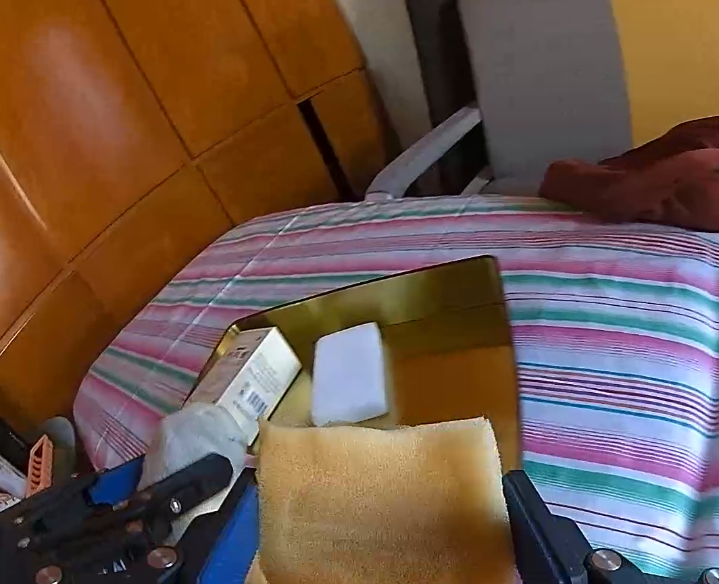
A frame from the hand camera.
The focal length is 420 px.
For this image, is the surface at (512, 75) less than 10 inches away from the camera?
no

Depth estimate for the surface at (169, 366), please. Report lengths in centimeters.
approx. 51.7 centimeters

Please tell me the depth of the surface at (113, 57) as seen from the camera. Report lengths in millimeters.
approx. 735 millimeters

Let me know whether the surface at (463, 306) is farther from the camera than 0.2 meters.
yes

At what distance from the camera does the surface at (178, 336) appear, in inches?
approx. 22.6 inches

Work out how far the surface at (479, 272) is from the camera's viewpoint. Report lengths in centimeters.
approx. 33.0 centimeters

